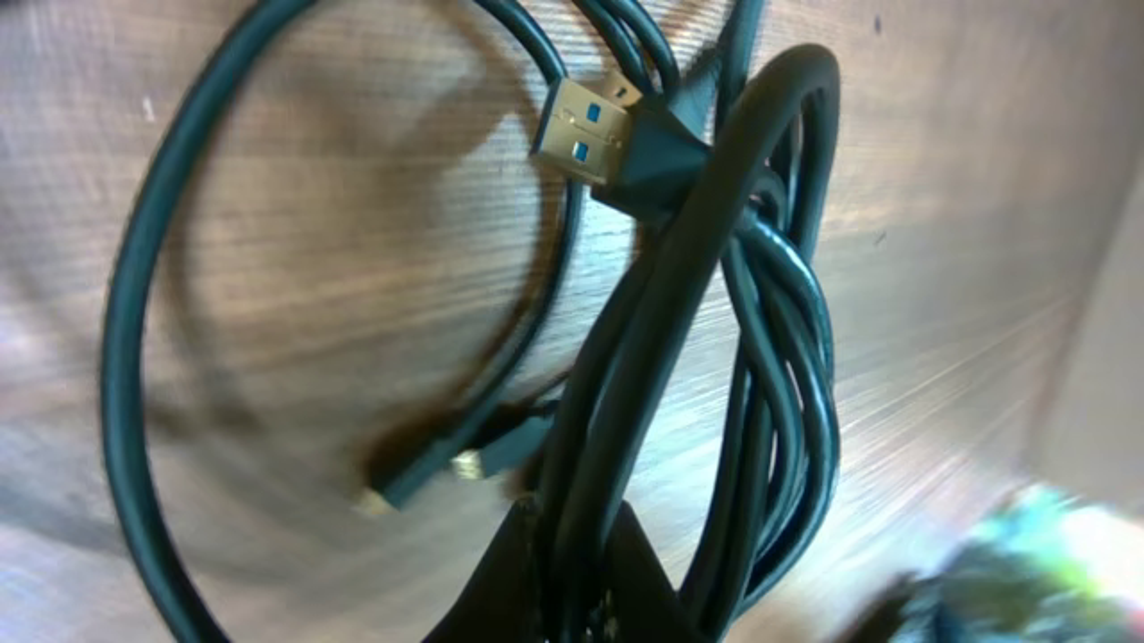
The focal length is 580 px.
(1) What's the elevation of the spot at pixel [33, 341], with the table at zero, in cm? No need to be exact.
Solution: Approx. 0 cm.
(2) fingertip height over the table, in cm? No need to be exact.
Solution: Approx. 7 cm.
